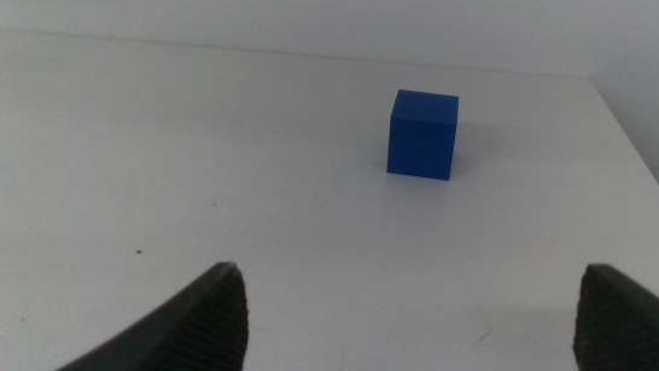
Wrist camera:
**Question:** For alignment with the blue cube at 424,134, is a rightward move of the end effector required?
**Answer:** yes

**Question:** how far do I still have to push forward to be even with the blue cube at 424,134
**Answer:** about 29.9cm

